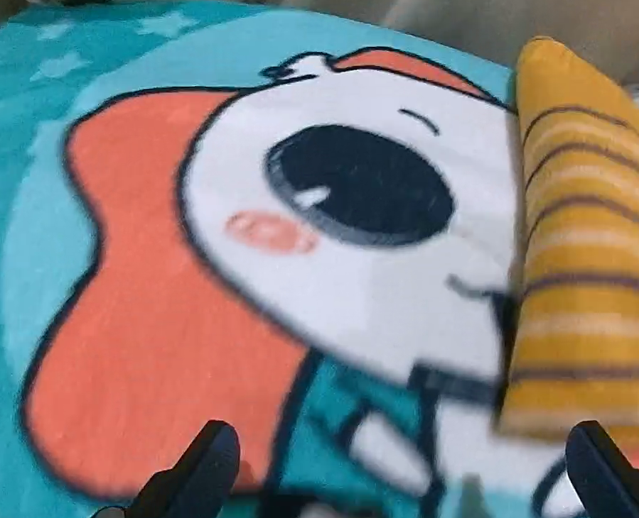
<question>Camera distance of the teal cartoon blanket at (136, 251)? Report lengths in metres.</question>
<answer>0.226</answer>
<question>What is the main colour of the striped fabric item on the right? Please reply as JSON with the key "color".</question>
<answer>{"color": "yellow"}</answer>
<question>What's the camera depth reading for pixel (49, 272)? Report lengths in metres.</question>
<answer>0.216</answer>
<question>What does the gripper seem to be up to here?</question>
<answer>It seems to be handling or folding cloth items laid on a cartoon-print blanket.</answer>
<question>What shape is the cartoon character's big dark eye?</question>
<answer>A wide oval</answer>
